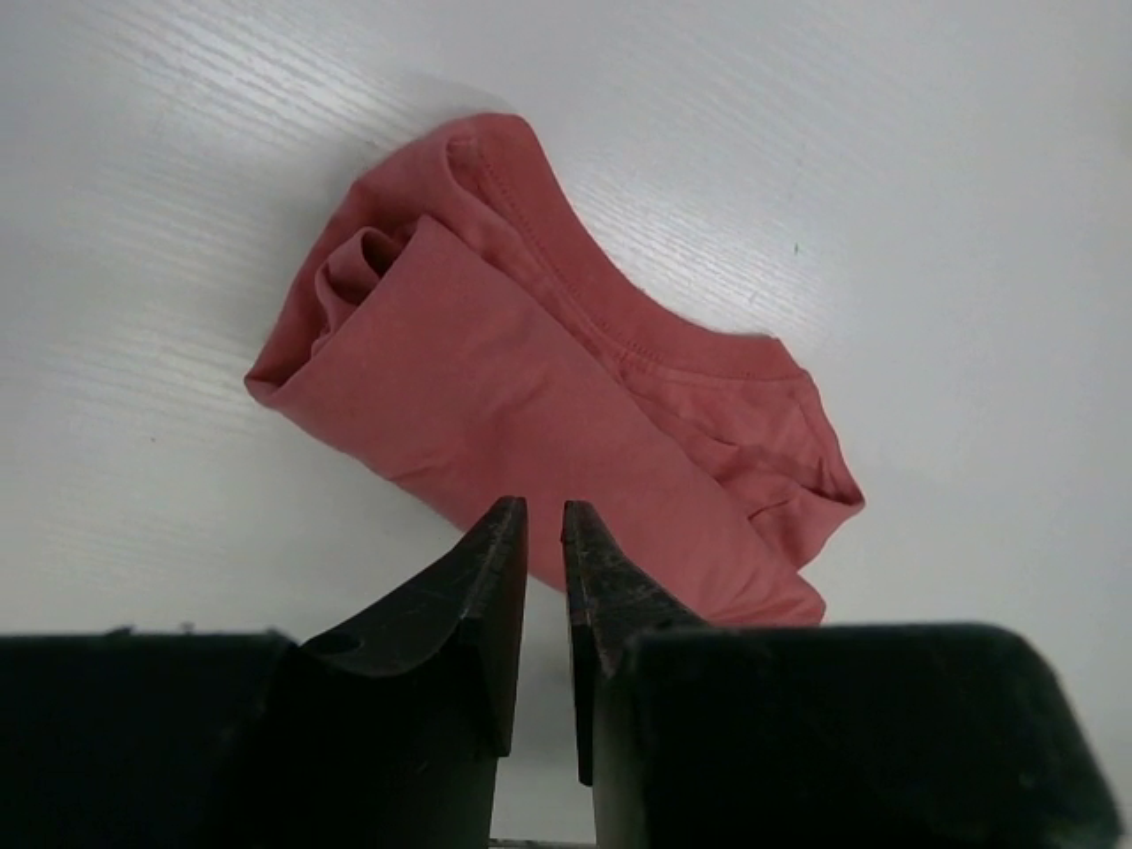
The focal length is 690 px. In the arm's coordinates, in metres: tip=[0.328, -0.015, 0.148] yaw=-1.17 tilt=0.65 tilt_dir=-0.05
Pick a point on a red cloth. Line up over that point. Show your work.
Red cloth: at (462, 340)
Where the gripper would land: (463, 393)
Gap right in the picture ~ 0.001 m
Gap up in the picture ~ 0.019 m
Picture right, in the arm's axes = (cos(yaw), sin(yaw)) = (cos(-1.17), sin(-1.17)) = (0.390, -0.921)
Picture up, in the arm's axes = (-sin(yaw), cos(yaw)) = (0.921, 0.390)
Move = gap right * picture right + gap up * picture up = 0.001 * (0.390, -0.921) + 0.019 * (0.921, 0.390) = (0.018, 0.006) m
Goal = tip + move = (0.328, -0.015) + (0.018, 0.006) = (0.346, -0.009) m
Length of the move = sqrt(0.018**2 + 0.006**2) = 0.019 m
Lined up before moving (within 0.02 m)? 0.019 < 0.02, so yes
